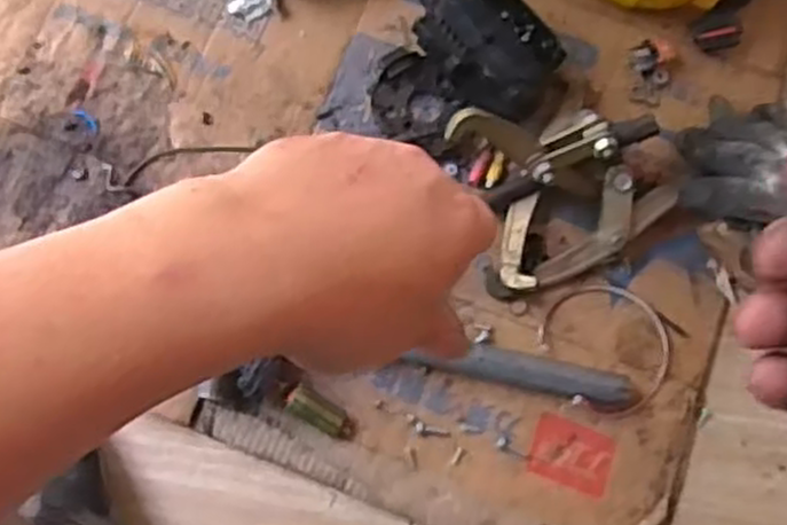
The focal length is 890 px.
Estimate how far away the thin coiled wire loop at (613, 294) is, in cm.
69.9
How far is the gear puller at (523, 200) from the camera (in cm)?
68.1
